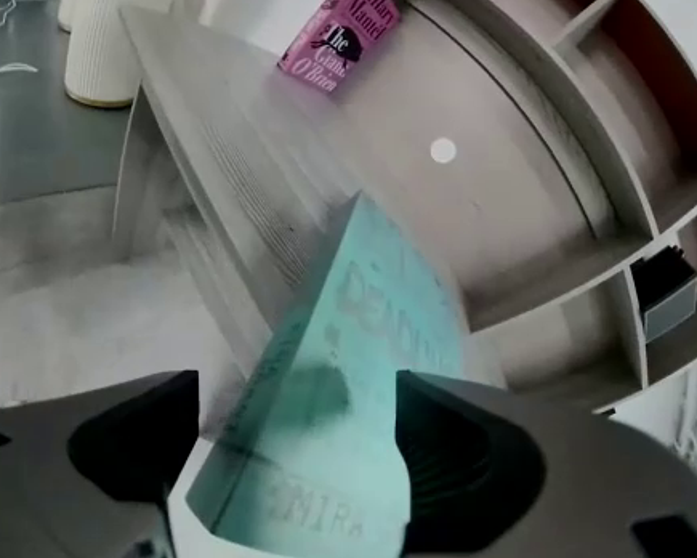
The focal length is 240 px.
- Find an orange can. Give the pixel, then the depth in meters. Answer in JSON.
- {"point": null, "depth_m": null}
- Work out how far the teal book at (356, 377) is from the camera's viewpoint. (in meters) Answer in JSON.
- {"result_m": 0.113}
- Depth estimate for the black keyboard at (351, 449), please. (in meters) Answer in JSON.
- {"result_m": null}
